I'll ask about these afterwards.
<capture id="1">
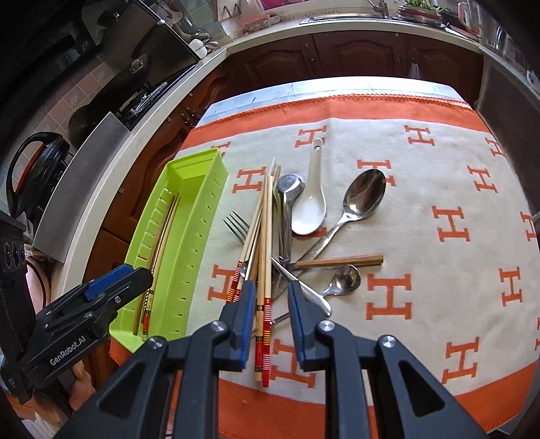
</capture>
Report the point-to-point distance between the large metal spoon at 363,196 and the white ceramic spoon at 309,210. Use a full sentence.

The 3D distance between the large metal spoon at 363,196 and the white ceramic spoon at 309,210 comes to 6 centimeters.

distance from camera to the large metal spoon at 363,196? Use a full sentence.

The range from the camera to the large metal spoon at 363,196 is 20 centimeters.

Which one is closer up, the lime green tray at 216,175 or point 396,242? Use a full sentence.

Measured from the camera, the closer of the lime green tray at 216,175 and point 396,242 is point 396,242.

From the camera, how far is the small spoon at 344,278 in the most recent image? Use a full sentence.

The small spoon at 344,278 in the most recent image sits 18 centimeters from the camera.

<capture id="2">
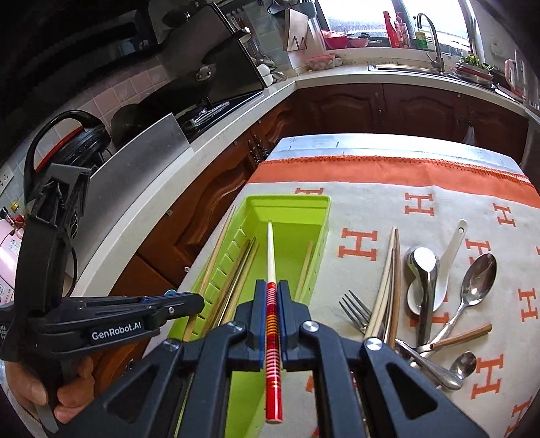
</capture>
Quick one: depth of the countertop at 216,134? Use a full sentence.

The distance from the camera to the countertop at 216,134 is 38 centimeters.

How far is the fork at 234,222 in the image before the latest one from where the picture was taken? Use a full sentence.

The camera sees the fork at 234,222 in the image before the latest one at a depth of 26 centimeters.

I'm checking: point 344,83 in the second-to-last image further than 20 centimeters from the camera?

Yes

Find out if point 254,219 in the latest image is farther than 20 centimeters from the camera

Yes

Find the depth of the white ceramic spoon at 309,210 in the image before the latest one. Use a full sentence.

The depth of the white ceramic spoon at 309,210 in the image before the latest one is 23 centimeters.

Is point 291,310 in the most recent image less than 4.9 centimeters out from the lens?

No

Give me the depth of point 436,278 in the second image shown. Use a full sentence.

The camera is separated from point 436,278 in the second image shown by 15 centimeters.

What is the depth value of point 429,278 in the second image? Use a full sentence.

The depth of point 429,278 in the second image is 15 centimeters.

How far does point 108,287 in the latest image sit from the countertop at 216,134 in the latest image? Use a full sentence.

Measured in 3D, the distance from the countertop at 216,134 in the latest image to point 108,287 in the latest image is 34 centimeters.

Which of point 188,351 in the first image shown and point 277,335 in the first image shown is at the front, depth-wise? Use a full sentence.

Out of point 188,351 in the first image shown and point 277,335 in the first image shown, closest to the camera is point 188,351 in the first image shown.

